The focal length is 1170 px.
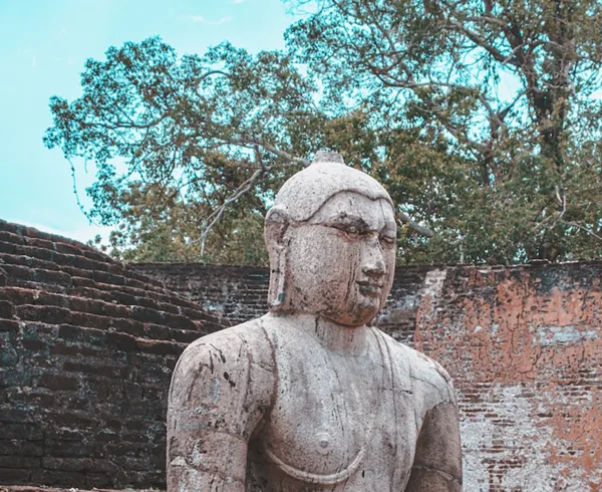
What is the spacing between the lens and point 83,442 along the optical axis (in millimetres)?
8312

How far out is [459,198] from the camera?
46.3 feet

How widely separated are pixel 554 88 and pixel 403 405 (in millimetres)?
13015

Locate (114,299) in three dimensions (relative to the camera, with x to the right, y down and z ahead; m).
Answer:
(-1.56, 0.45, 9.84)

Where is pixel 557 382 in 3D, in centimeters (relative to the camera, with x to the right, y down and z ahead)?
(258, 137, 1178)

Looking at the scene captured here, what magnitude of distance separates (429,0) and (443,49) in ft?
2.30

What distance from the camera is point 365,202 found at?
339cm

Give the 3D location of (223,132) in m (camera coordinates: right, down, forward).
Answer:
(-1.07, -1.57, 16.11)

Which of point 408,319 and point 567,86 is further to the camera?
point 567,86

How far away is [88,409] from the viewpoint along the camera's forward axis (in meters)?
8.51

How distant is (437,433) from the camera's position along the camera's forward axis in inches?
138

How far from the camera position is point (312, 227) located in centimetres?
333

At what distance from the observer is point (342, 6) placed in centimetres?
1658

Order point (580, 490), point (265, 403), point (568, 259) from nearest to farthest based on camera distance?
point (265, 403) < point (580, 490) < point (568, 259)

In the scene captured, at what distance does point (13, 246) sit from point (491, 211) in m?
6.03

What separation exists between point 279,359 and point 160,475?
5687mm

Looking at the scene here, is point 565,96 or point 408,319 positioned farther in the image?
point 565,96

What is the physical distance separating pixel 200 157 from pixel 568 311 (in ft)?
22.1

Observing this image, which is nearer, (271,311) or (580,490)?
(271,311)

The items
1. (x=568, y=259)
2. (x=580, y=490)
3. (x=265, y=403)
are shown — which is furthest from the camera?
(x=568, y=259)

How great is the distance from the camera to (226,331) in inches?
127

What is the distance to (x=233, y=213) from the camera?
1697 centimetres

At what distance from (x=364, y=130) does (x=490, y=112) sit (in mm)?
2187
